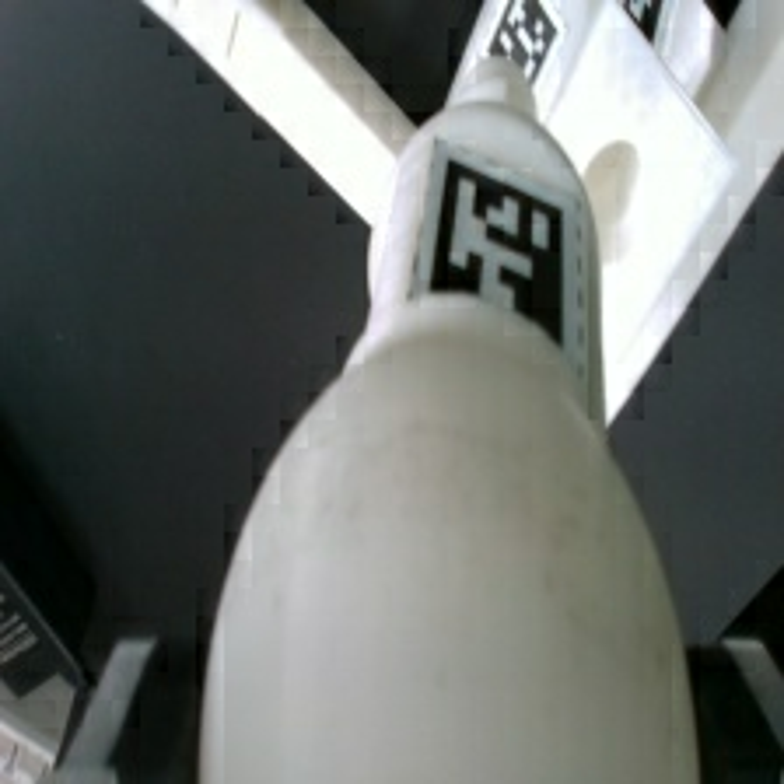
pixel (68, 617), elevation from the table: 21 millimeters
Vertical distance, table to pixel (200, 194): 0 millimeters
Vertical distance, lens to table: 237 millimeters
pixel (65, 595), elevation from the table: 16 millimeters
